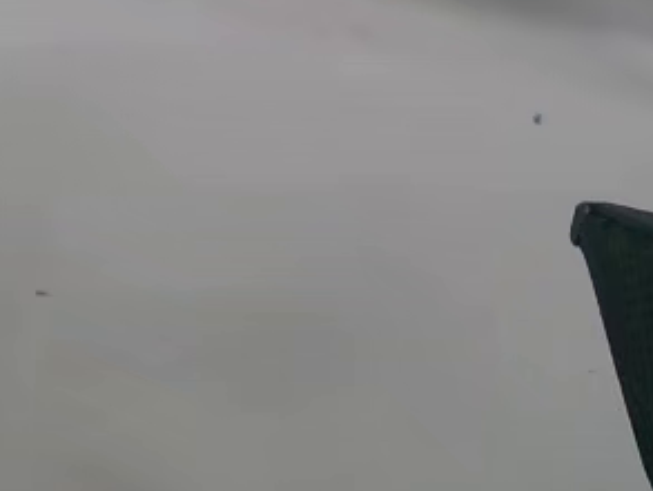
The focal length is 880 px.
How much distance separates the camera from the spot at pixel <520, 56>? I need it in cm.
Around 23.9 cm.
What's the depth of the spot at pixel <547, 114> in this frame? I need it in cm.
Around 22.5 cm.
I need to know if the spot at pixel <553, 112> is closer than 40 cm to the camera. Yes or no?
Yes.
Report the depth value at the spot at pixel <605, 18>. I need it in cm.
Around 24.8 cm.
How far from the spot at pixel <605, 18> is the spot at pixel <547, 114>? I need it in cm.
Around 4.4 cm.
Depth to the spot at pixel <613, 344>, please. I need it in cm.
Around 10.3 cm.
